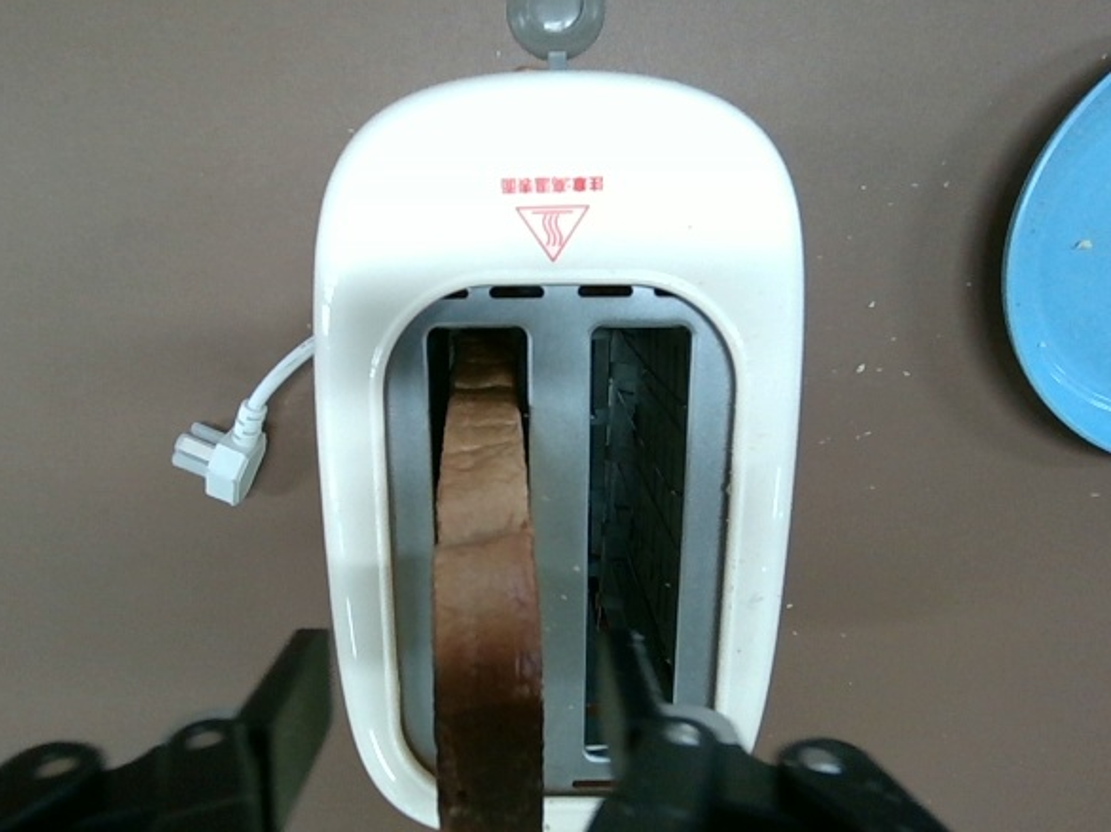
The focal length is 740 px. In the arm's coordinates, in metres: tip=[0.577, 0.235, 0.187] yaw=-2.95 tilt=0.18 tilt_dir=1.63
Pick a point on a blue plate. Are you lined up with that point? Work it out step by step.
Blue plate: pixel (1058, 253)
Spot straight below the gripper: (464, 663)
Gap right in the image ≈ 0.253 m
Gap up in the image ≈ 0.070 m
Image right, in the arm's axes = (cos(yaw), sin(yaw)) = (cos(-2.95), sin(-2.95)) = (-0.982, -0.190)
Image up, in the arm's axes = (-sin(yaw), cos(yaw)) = (0.190, -0.982)
Move = gap right · image right + gap up · image up = 0.253 · (-0.982, -0.190) + 0.070 · (0.190, -0.982) = (-0.235, -0.117) m
Target = tip + move = (0.577, 0.235) + (-0.235, -0.117) = (0.342, 0.118) m
Length of the move = √((-0.235)² + (-0.117)²) = 0.263 m
Lined up (within 0.02 m)? 0.263 ≥ 0.02, so no
